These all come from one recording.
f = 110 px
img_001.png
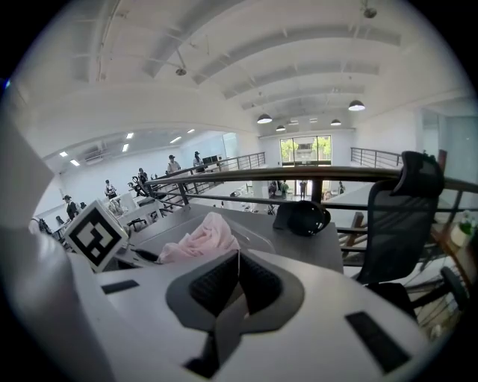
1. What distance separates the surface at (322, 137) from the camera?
5.13 metres
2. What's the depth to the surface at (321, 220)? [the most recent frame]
0.42 metres
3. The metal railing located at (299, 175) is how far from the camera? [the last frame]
0.62 metres
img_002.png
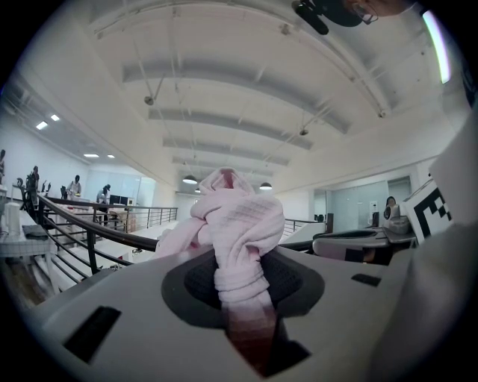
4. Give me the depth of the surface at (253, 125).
3.15 metres
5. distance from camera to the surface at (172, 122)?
2.91 metres
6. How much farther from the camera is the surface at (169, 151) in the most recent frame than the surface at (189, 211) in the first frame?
3.43 metres
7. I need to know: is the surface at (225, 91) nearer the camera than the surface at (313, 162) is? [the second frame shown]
yes
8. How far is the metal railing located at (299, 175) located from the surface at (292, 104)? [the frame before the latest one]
5.92 metres
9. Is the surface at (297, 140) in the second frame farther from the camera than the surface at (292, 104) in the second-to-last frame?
no
